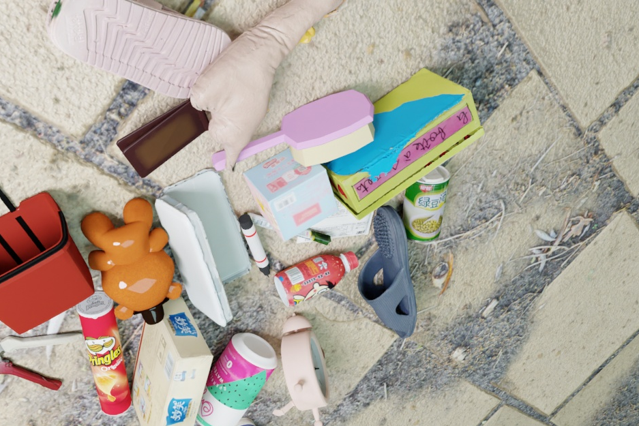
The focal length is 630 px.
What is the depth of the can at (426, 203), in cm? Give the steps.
Edges: (439, 165), (426, 241)
True size ≈ 12.8 cm
Size in the image = √((439 − 426)² + (241 − 165)²) = 77 px
Depth = focal length × true size / size in the image = 630 × 12.8 / 77 = 104.7 cm
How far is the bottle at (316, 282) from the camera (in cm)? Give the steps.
Edges: (278, 292), (356, 256)
True size ≈ 14.2 cm
Size in the image = √((356 − 278)² + (292 − 256)²) = 86 px
Depth = focal length × true size / size in the image = 630 × 14.2 / 86 = 104.0 cm
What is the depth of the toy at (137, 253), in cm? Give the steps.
Edges: (124, 207), (162, 319)
True size ≈ 16.3 cm
Size in the image = √((162 − 124)² + (319 − 207)²) = 118 px
Depth = focal length × true size / size in the image = 630 × 16.3 / 118 = 87.0 cm
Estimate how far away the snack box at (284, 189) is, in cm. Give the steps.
Edges: (273, 156), (312, 226)
True size ≈ 11.5 cm
Size in the image = √((312 − 273)² + (226 − 156)²) = 80 px
Depth = focal length × true size / size in the image = 630 × 11.5 / 80 = 90.6 cm
